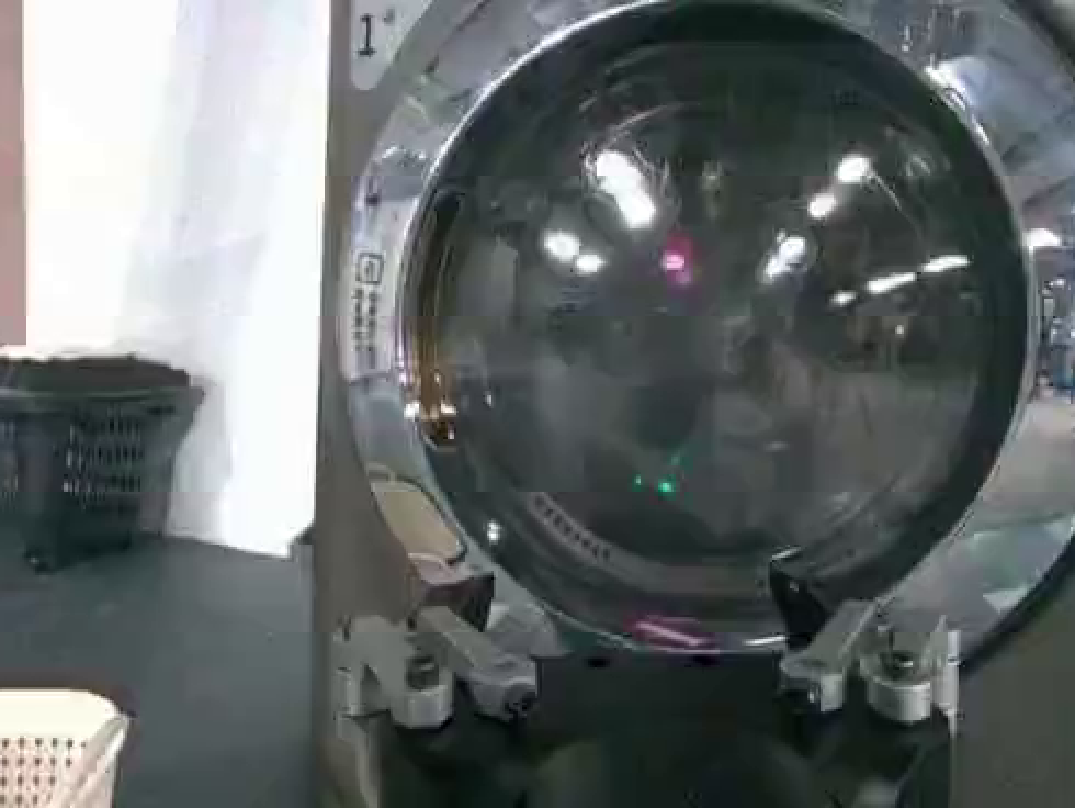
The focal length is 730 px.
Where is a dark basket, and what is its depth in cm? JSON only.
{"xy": [47, 453], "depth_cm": 144.3}
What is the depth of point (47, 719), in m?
0.626
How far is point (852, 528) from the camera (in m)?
0.545
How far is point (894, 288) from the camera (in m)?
0.513
